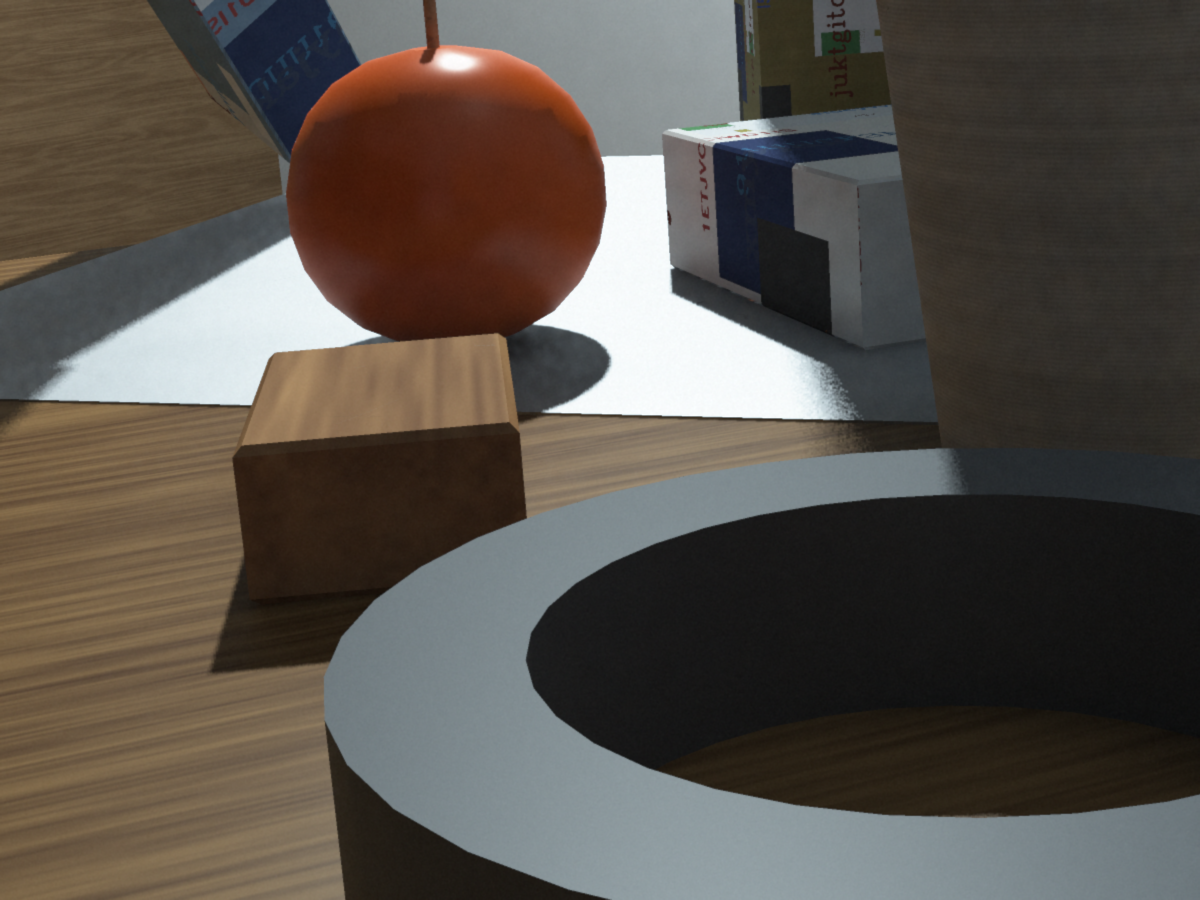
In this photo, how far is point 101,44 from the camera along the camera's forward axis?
4231mm

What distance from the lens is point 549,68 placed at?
407.9 centimetres

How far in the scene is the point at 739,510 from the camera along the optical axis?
0.215 meters

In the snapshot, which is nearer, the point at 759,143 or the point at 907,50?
the point at 907,50

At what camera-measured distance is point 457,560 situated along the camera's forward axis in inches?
8.09

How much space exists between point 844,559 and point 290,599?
0.279 feet

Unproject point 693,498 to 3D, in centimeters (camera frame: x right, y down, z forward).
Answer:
(1.0, 0.5, 22.0)

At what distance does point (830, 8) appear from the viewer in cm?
51.1

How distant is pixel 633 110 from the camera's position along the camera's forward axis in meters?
3.974

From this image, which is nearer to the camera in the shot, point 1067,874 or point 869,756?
point 1067,874

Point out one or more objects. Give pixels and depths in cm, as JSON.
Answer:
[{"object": "block", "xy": [374, 463], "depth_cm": 26.4}]

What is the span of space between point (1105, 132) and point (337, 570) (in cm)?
11.3

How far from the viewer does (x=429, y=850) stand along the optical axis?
14.8cm

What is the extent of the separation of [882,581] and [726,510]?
1.9cm

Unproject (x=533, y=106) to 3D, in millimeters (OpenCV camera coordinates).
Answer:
(-13, -65, 387)

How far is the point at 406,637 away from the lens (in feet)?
0.608

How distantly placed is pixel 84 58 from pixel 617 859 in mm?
4280

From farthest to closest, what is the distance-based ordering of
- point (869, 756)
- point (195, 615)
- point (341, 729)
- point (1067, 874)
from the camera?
point (195, 615) → point (869, 756) → point (341, 729) → point (1067, 874)
